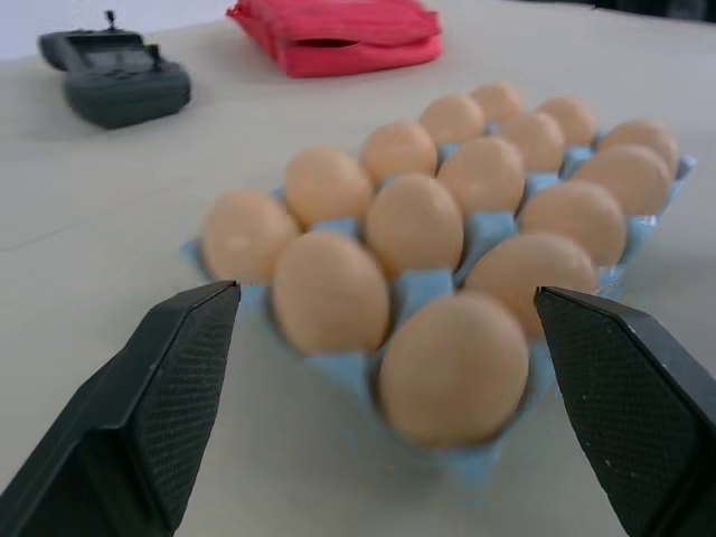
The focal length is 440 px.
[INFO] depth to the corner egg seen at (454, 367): 108 mm
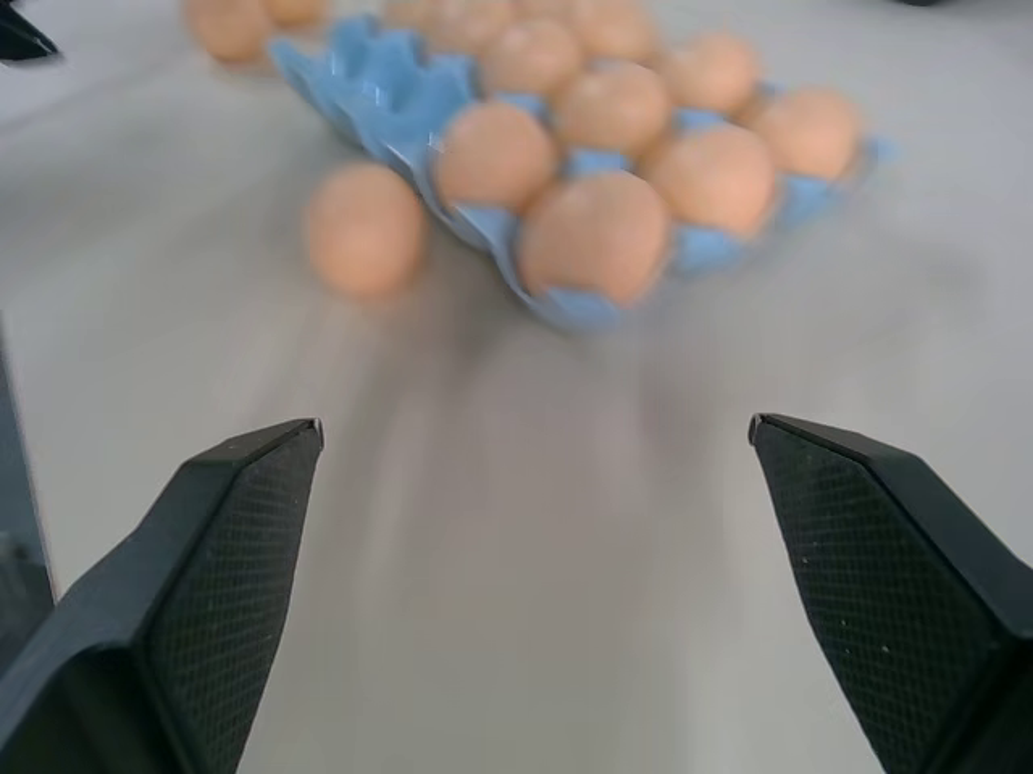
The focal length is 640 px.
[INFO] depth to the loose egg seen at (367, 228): 200 mm
